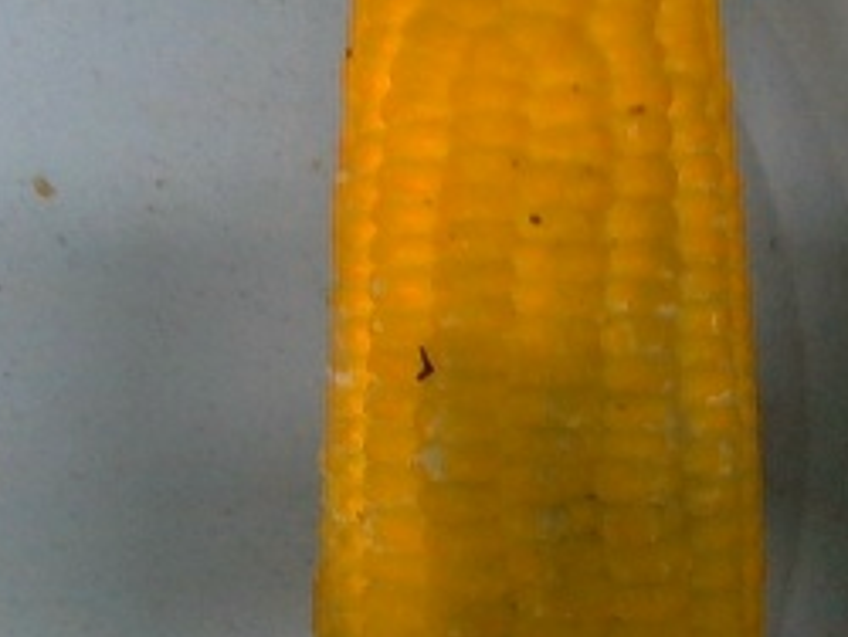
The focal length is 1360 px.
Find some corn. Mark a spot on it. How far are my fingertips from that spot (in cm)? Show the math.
Where the fingertips would meet: pixel (501, 475), depth ≈ 10.0 cm
Corn: pixel (541, 520), depth ≈ 12.8 cm
Forward = object depth − fingertip depth = 12.8 − 10.0 = 2.8 cm
Right of the fingertips ≈ 0.6 cm
Down from the fingertips ≈ 1.0 cm
Straight-line distance = √(forward² + right² + down²) = √(2.8² + 0.6² + 1.0²) = 3.0 cm
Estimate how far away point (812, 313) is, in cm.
17.1
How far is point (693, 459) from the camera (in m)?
0.131
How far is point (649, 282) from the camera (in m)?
0.132
